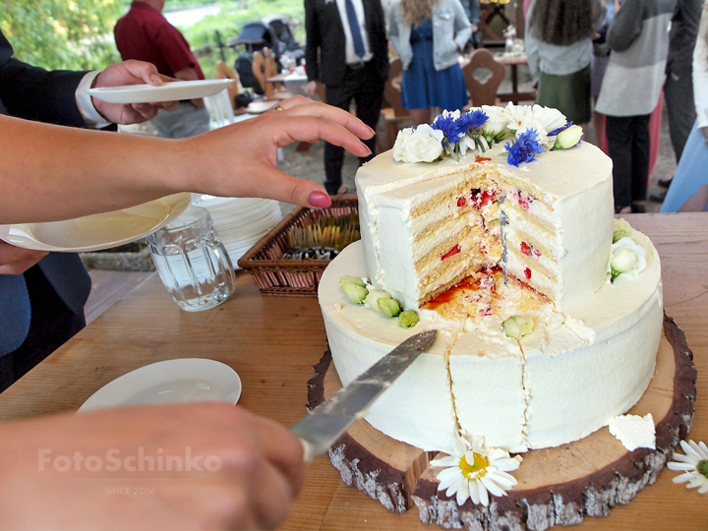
Edge to edge, the clear glass mug at [193, 261] spans 5 in.
The longest side of the white plate at [171, 385] is approximately 7 in.
From the viewpoint of this photo, the wicker basket at [291, 269] is 31 in away.
The range from the camera to the white plate at [171, 385] is 26 in.
A string stretched from the cake knife at [357, 397] to the wicker basket at [291, 269] would measure 14 in.
Of the cake knife at [357, 397] and the clear glass mug at [193, 261], nearest the camera position is the cake knife.
